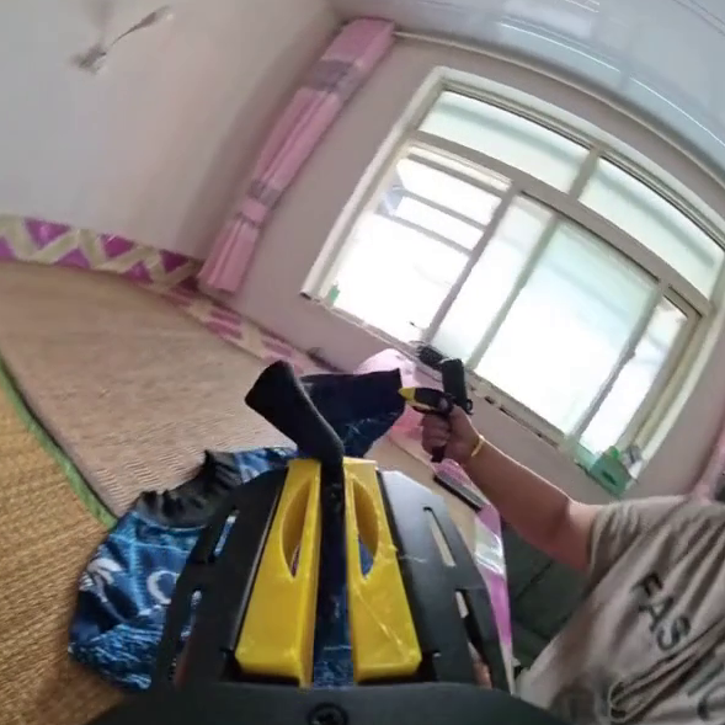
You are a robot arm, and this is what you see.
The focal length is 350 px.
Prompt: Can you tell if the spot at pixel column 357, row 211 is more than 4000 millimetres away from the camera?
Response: No.

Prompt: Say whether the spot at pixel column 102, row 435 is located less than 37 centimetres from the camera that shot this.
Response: No.

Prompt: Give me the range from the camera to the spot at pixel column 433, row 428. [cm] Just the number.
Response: 58.1

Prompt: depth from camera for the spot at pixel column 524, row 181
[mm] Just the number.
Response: 2071

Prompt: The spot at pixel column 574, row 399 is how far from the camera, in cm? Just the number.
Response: 200.8

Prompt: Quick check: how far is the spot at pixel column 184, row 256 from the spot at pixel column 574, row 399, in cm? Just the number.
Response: 277.2

